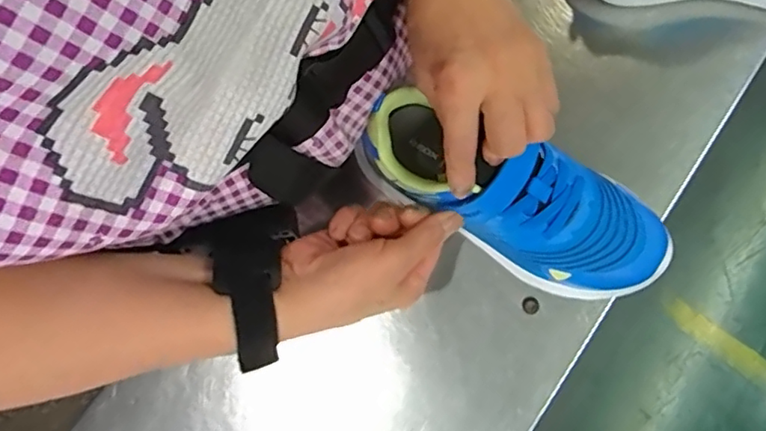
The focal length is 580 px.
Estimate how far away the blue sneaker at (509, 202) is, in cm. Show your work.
Edge pixels: (369, 115), (657, 279)
Real span parallel to the image plane ≈ 21.9 cm
Span in the image = √((657 - 369)² + (279 - 115)²) = 331 px
Distance from the camera = focal length × real span / span in the image = 580 × 21.9 / 331 = 38.4 cm
